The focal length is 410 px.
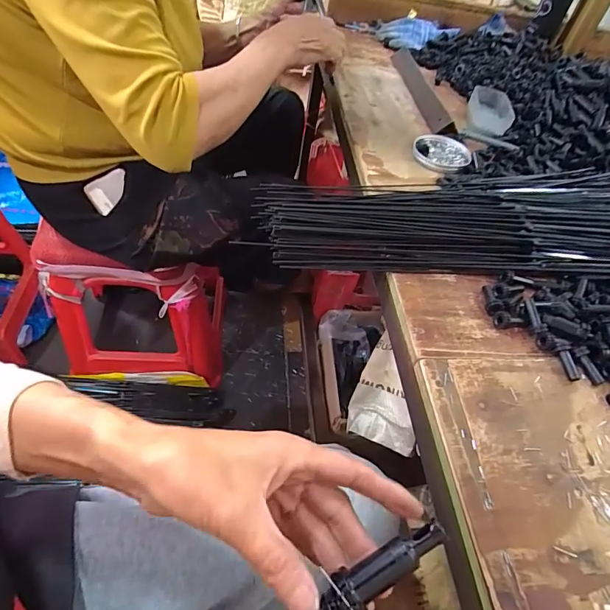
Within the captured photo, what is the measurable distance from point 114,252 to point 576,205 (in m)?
0.71

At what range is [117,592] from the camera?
32.2 cm

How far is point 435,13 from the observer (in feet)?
3.06

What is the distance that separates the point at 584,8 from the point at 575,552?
110.8 cm

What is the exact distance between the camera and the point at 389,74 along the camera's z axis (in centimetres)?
80.6

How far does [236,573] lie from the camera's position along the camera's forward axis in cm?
32.6

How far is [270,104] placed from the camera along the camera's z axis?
947 millimetres

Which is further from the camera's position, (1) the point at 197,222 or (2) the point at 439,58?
(2) the point at 439,58

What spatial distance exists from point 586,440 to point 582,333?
0.11m

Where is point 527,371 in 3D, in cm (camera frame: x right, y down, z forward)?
(22.0, 6.6, 40.6)

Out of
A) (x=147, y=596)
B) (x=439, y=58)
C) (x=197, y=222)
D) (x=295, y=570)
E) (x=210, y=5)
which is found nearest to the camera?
(x=295, y=570)

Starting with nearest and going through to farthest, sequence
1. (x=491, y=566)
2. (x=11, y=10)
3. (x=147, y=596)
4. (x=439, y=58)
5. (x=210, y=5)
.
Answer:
(x=491, y=566)
(x=147, y=596)
(x=11, y=10)
(x=439, y=58)
(x=210, y=5)

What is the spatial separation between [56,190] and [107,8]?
0.32 m

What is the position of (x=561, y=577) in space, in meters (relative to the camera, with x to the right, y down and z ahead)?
(0.183, 0.195, 0.293)

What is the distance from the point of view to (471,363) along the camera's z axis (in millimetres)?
402

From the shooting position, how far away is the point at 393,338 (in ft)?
1.53

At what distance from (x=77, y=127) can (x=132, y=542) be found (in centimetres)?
55.5

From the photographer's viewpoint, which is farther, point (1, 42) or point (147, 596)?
point (1, 42)

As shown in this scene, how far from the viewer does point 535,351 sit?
1.388 ft

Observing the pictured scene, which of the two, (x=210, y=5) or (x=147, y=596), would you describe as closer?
(x=147, y=596)

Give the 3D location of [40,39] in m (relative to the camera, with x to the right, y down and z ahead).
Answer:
(-0.330, -0.331, 0.513)

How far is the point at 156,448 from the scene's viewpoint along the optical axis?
0.23 m

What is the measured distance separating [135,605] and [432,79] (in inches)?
37.13
